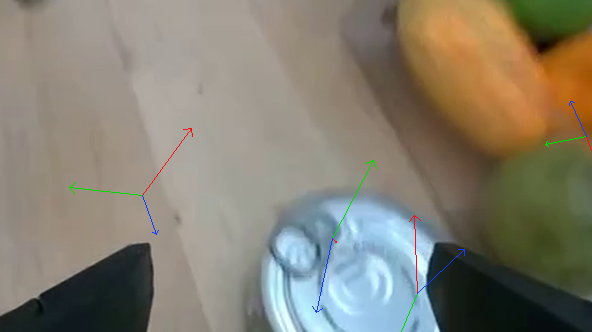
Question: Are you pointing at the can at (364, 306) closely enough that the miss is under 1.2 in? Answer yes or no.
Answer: No.

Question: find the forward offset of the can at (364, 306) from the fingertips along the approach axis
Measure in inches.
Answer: About 2.1 in, forward only.

